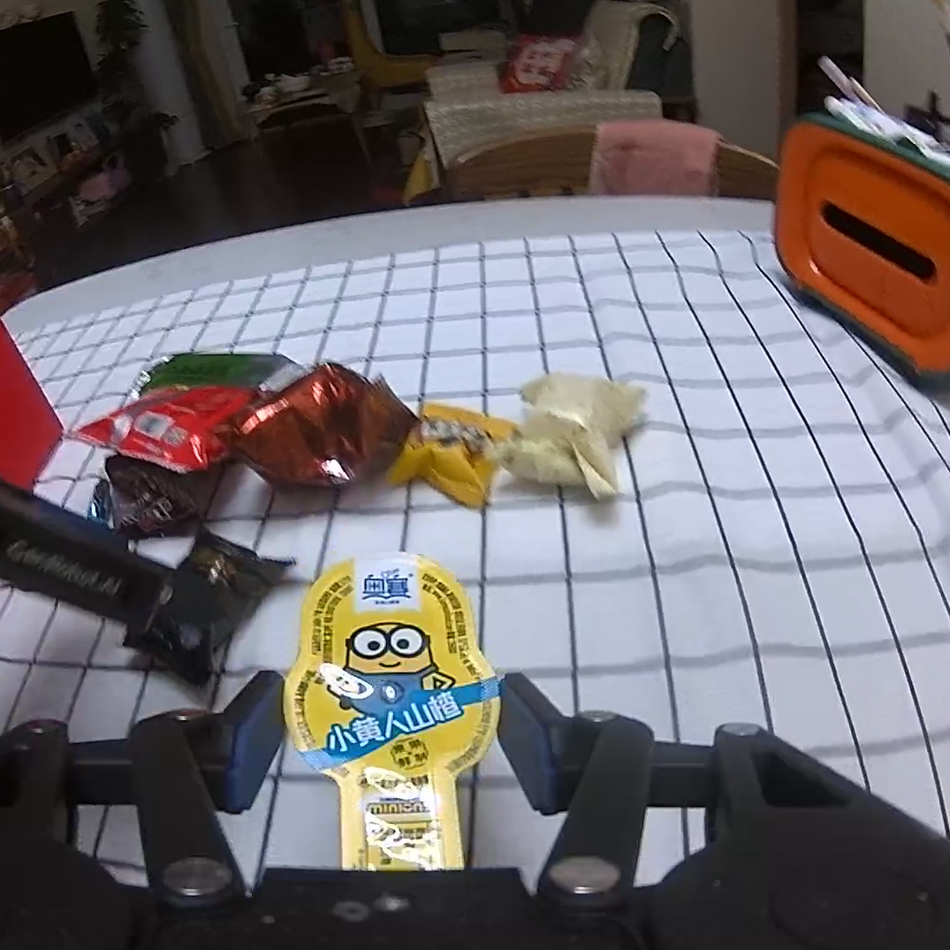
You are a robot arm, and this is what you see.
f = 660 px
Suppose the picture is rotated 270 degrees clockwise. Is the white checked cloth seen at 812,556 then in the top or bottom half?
top
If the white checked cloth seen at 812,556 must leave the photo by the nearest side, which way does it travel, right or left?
right
